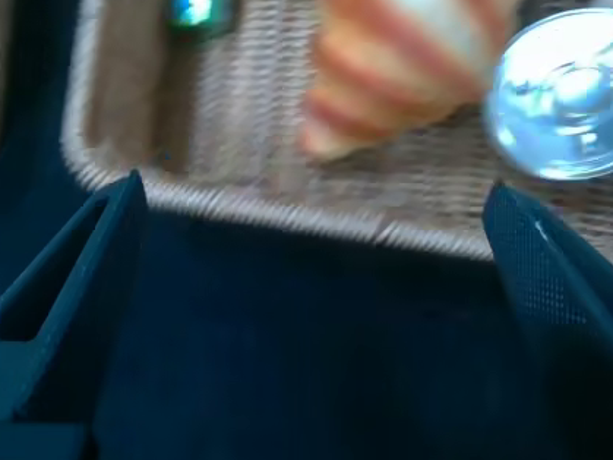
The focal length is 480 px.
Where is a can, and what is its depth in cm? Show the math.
Location: (585, 95)
Endpoints: (583, 9), (583, 179)
Span in the image = 179 − 9 = 170 px
Real span ≈ 6.5 cm
Distance = focal length × real span ÷ span in the image = 480 × 6.5 ÷ 170 = 18.4 cm
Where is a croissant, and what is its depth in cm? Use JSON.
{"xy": [420, 5], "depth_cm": 16.8}
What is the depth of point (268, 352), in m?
0.25
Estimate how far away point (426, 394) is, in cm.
24.4
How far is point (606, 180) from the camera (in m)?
0.23
